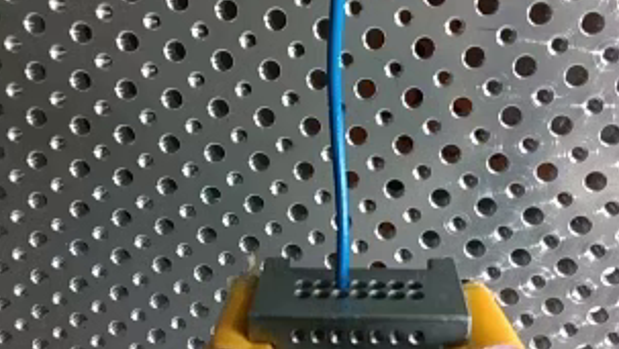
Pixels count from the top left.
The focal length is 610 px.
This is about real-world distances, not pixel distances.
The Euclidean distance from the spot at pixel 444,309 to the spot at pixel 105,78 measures 8.1 inches.
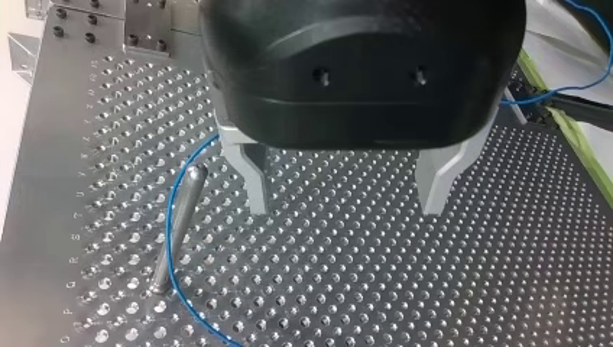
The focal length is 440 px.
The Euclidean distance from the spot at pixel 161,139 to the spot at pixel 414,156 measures 12.4 inches.
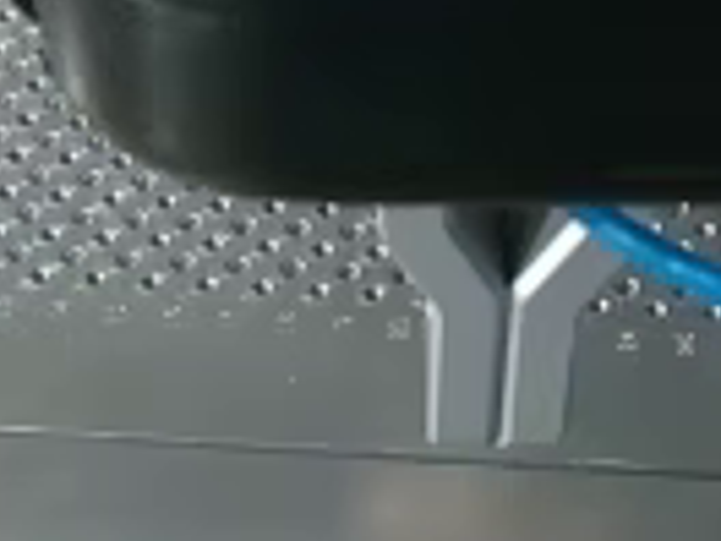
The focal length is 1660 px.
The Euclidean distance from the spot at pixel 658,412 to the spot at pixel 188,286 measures 6.7 inches.
